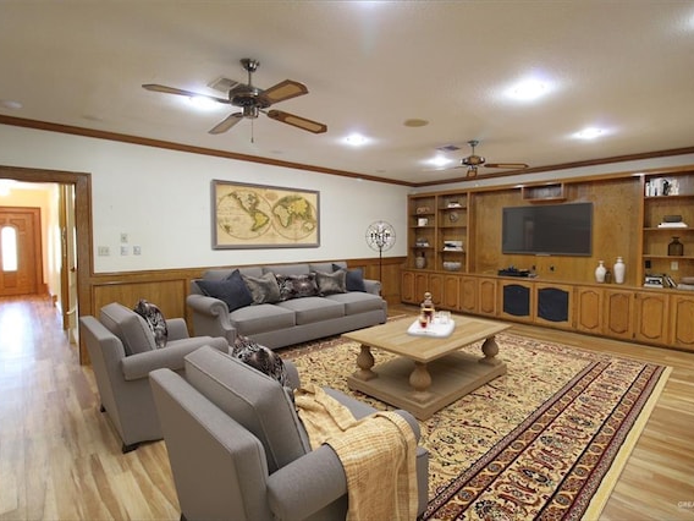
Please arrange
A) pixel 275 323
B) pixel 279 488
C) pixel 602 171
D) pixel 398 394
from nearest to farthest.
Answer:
pixel 279 488 → pixel 398 394 → pixel 275 323 → pixel 602 171

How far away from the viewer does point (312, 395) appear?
208 cm

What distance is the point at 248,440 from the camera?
1232 millimetres

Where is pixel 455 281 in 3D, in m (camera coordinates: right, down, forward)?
(1.87, 0.37, 6.66)

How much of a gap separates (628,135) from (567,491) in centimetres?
376

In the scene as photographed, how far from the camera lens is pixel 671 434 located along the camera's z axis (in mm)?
2598

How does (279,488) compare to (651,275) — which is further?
(651,275)

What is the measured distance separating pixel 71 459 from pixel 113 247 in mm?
2497

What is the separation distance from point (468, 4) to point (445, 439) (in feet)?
8.27

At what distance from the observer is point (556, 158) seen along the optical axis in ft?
17.4

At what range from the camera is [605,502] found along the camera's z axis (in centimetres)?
197

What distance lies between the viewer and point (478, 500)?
6.53 ft

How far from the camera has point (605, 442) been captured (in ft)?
8.22

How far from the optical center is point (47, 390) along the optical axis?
135 inches

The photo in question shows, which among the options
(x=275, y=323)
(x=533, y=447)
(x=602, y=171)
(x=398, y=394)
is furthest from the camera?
(x=602, y=171)

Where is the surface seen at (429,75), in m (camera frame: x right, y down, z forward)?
(0.57, -1.27, 2.66)

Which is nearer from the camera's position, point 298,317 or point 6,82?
point 6,82

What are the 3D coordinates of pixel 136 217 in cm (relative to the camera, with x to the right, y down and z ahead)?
(-237, -49, 445)

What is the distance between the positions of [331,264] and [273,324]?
191cm

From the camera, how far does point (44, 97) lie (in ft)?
10.3

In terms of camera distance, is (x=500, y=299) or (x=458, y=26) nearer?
(x=458, y=26)

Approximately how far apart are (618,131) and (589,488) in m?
3.53

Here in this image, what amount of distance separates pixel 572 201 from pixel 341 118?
13.3 feet
